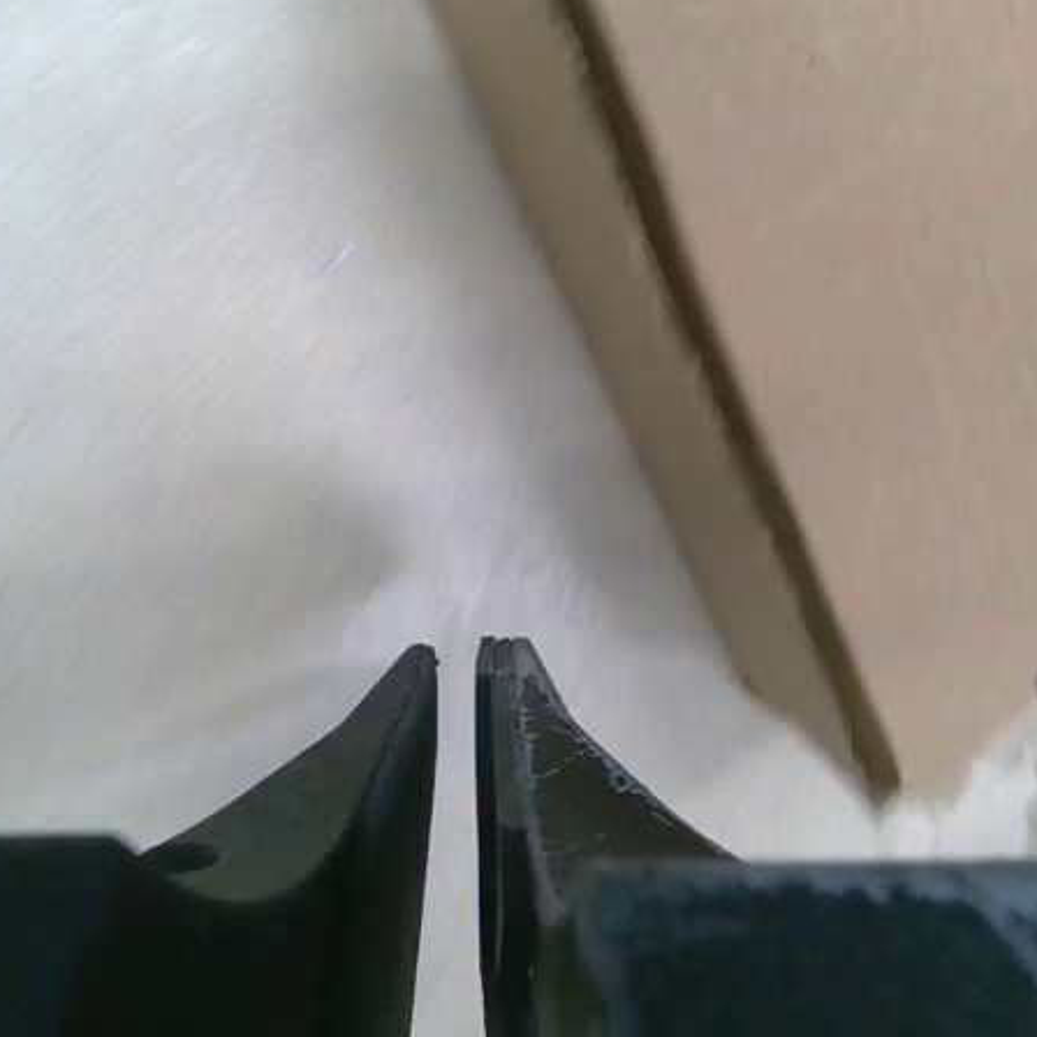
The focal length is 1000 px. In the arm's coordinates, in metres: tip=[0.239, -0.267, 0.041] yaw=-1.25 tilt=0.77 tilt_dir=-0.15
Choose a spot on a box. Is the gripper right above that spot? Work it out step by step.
Box: at (839, 128)
Going straight down, the gripper lands at: (409, 597)
Offset right in the image ≈ 0.041 m
Offset up in the image ≈ 0.073 m
Image right, in the arm's axes = (cos(yaw), sin(yaw)) = (cos(-1.25), sin(-1.25)) = (0.315, -0.949)
Image up, in the arm's axes = (-sin(yaw), cos(yaw)) = (0.949, 0.315)
Move = offset right × image right + offset up × image up = 0.041 × (0.315, -0.949) + 0.073 × (0.949, 0.315) = (0.082, -0.016) m
Target = tip + move = (0.239, -0.267) + (0.082, -0.016) = (0.321, -0.283) m
Distance to move = √(0.082² + (-0.016)²) = 0.084 m
Lined up (within 0.02 m)? 0.084 ≥ 0.02, so no
